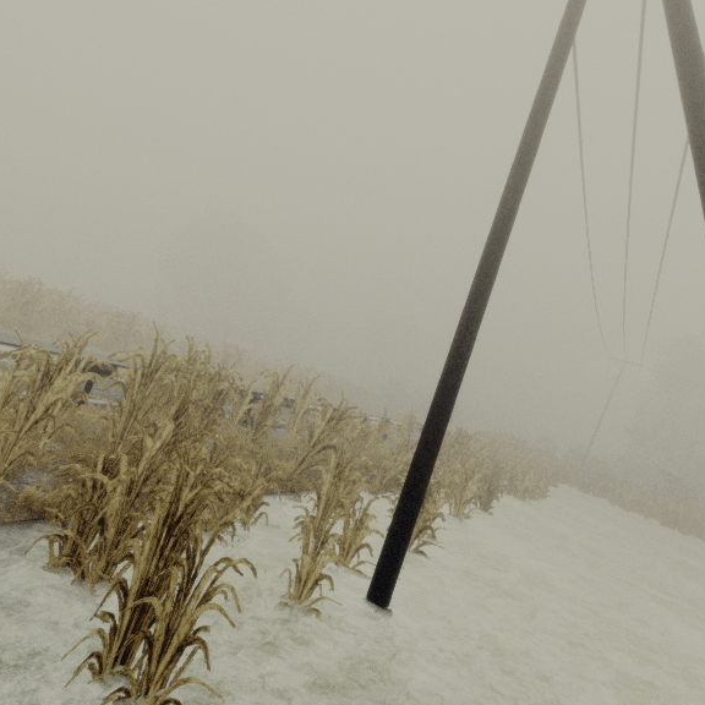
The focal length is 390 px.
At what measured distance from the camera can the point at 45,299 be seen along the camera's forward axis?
583 inches

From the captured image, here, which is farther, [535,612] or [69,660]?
[535,612]

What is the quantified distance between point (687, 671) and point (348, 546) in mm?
6789

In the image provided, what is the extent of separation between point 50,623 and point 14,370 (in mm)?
2902

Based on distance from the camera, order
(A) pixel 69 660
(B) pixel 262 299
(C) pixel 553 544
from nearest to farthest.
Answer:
(A) pixel 69 660
(C) pixel 553 544
(B) pixel 262 299

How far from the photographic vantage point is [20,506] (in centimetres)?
415

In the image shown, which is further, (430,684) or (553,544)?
(553,544)

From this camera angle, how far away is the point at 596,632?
731cm

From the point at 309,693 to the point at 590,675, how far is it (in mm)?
4574

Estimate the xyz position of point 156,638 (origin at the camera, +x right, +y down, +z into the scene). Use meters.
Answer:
(-1.32, 1.91, 2.69)

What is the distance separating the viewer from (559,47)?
501 cm

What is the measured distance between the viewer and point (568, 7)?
200 inches

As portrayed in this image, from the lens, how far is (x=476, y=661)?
16.6 feet

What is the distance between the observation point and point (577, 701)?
4.97 metres

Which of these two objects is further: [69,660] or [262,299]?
[262,299]

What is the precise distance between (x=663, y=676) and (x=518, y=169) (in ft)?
27.3

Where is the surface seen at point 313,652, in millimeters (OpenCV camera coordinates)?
(-403, 3130, 4188)

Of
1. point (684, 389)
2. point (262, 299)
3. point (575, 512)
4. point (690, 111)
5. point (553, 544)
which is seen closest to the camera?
point (690, 111)

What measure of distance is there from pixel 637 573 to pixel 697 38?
14.3 m

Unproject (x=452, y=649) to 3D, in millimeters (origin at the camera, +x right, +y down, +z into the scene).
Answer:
(1281, 3807, 5139)

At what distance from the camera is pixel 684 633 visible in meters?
8.72
